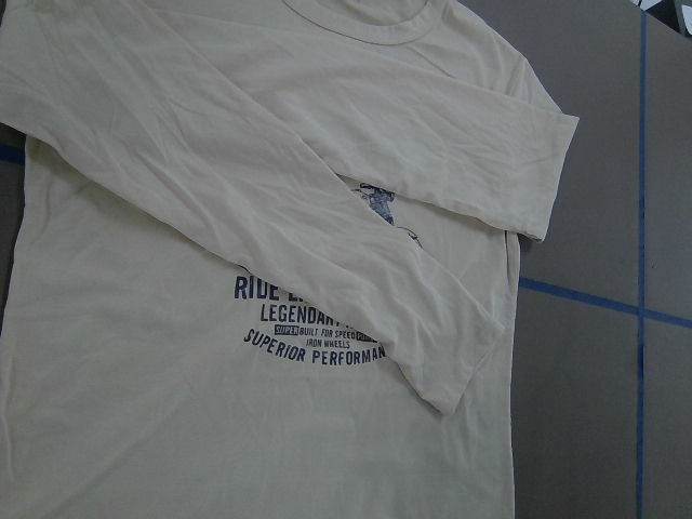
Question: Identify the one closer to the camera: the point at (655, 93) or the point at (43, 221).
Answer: The point at (43, 221)

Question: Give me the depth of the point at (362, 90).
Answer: 431mm

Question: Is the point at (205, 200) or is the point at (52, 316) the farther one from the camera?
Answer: The point at (205, 200)

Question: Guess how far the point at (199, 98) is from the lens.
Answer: 365mm

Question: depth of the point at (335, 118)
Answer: 414mm

